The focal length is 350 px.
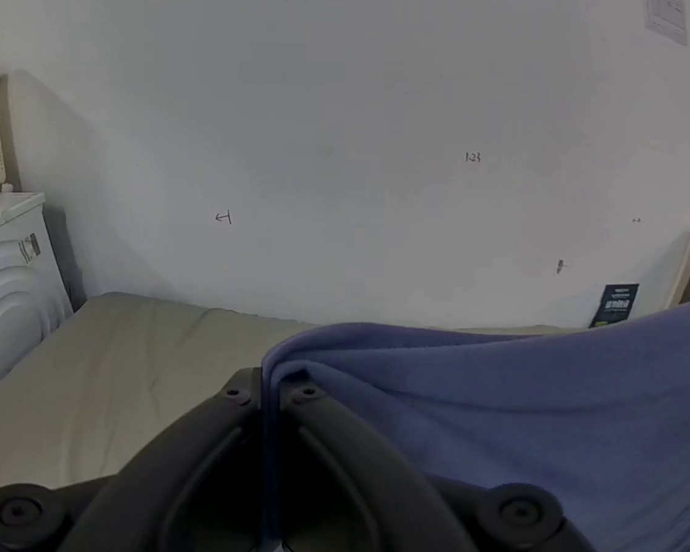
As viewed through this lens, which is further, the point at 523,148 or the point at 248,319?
the point at 248,319

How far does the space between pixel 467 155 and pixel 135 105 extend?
87.5 centimetres

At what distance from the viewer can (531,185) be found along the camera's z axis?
2.673 ft

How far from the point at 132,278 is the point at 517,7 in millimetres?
1370

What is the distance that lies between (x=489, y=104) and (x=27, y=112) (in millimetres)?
1404

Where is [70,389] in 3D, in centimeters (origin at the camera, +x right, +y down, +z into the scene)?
(-59.3, 28.9, 59.7)

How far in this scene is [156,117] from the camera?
75.4cm

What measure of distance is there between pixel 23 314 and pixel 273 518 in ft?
3.648

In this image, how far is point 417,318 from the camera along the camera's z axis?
1014 millimetres

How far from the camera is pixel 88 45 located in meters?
0.636

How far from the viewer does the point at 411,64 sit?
68.8 centimetres

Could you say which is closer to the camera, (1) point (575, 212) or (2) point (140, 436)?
(2) point (140, 436)

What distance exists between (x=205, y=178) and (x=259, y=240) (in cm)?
22.4

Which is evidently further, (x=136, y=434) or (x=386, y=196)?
(x=386, y=196)

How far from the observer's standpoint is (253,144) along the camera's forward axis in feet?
2.593

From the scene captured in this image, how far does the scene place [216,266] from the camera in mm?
966

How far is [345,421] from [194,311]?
0.959 meters

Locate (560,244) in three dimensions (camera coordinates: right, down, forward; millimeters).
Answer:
(618, -64, 890)

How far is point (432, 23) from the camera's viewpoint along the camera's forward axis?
63.7cm

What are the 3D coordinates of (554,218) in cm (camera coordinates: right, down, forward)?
(58.1, -13.0, 85.5)

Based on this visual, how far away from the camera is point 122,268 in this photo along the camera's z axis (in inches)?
39.40
